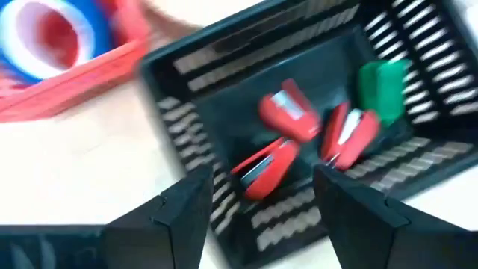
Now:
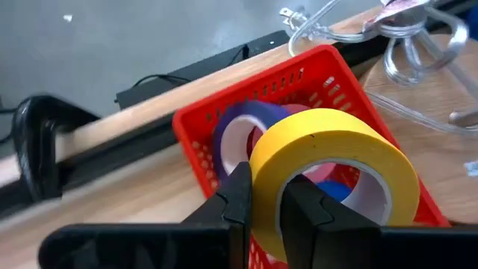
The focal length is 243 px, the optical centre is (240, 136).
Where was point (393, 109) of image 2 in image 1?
out of view
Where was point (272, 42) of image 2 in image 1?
out of view
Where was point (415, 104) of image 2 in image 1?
out of view
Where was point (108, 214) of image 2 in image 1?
out of view
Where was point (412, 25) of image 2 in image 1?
out of view
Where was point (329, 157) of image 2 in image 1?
moved
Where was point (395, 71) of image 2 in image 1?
out of view
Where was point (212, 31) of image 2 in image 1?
out of view
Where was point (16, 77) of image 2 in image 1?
out of view
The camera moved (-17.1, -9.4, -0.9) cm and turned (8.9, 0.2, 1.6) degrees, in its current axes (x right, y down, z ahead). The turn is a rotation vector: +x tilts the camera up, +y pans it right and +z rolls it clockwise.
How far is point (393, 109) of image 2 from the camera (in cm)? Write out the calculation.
Same point in image 1: out of view, so can't triangulate
Depth ≈ 16.9 cm
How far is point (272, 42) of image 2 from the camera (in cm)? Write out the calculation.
Same point in image 1: out of view, so can't triangulate
Depth ≈ 59.5 cm
